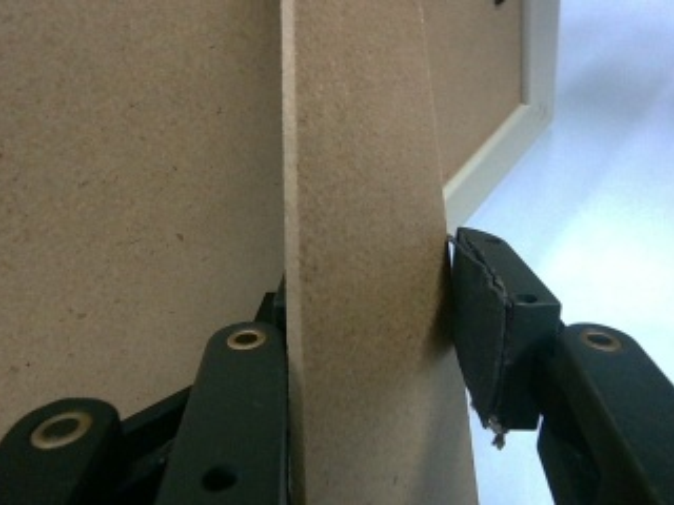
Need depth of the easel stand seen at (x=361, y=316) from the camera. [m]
0.079 m

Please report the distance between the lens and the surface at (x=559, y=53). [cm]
25.3 cm

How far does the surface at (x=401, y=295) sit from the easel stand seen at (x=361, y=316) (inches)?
0.5 in

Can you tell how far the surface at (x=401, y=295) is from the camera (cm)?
8.7 cm

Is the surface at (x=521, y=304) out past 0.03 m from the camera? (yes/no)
yes

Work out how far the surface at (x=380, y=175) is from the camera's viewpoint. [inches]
3.5 in

